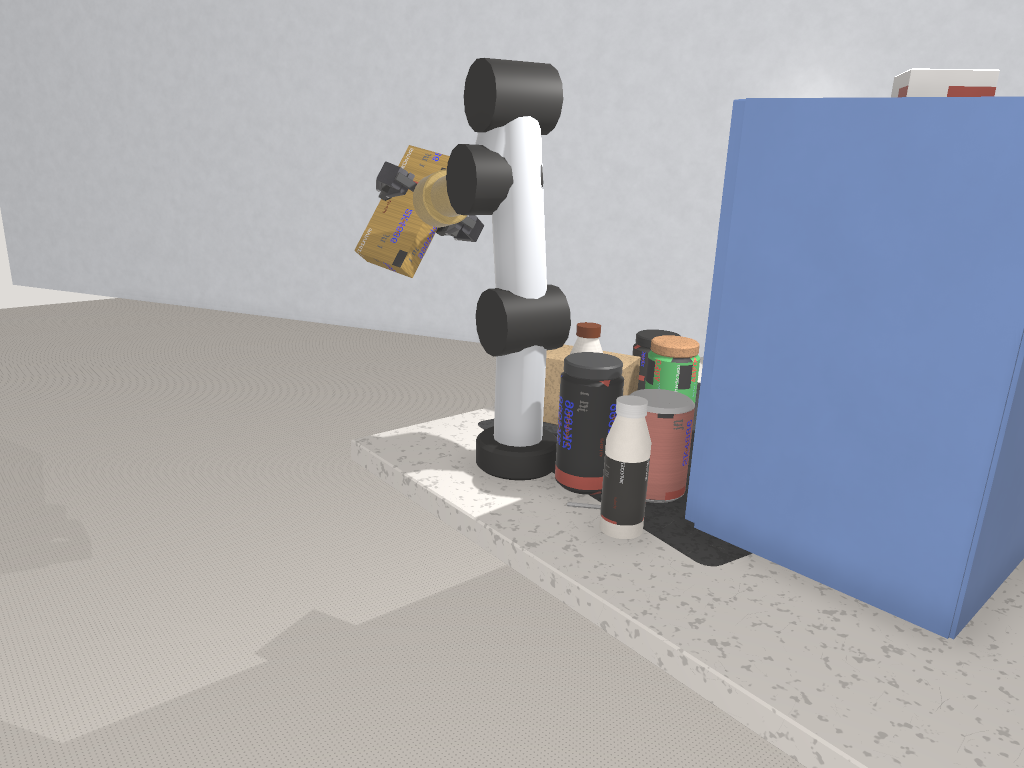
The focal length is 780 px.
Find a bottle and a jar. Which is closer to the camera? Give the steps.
Bottle: pixel (626, 470), depth: about 74.9 cm
Jar: pixel (586, 419), depth: about 83.1 cm
Depths: 74.9 < 83.1
Closer to the camera: bottle
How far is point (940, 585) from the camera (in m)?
0.629
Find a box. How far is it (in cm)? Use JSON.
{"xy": [399, 221], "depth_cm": 110.1}
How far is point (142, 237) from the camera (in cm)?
445.1
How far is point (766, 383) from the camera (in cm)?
70.9
